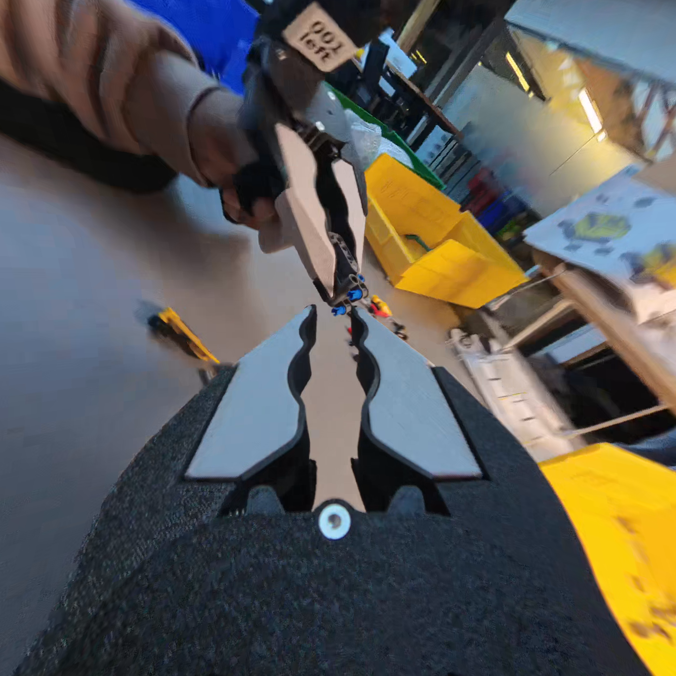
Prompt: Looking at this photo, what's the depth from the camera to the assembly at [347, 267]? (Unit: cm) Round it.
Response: Looking through the camera, the assembly at [347, 267] is about 17 cm away.

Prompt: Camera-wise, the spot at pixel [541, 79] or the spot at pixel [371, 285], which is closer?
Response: Between the spot at pixel [541, 79] and the spot at pixel [371, 285], the one more in the foreground is the spot at pixel [371, 285].

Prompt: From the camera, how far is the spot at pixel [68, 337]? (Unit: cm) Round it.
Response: From where the picture was taken, the spot at pixel [68, 337] is about 15 cm away.

